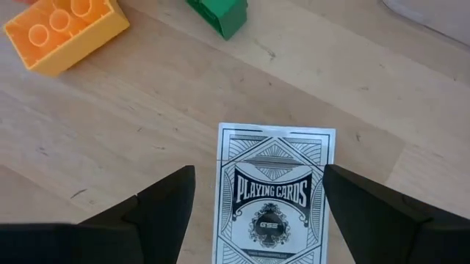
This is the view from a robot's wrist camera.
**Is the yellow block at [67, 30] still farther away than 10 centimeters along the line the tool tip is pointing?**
no

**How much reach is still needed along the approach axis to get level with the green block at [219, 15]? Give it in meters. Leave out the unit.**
0.042

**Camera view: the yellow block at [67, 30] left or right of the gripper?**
left

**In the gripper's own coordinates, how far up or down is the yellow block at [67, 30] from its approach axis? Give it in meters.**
0.064 up

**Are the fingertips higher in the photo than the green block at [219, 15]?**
no

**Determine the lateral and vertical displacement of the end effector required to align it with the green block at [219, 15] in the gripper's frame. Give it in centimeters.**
2.0 left and 7.0 up

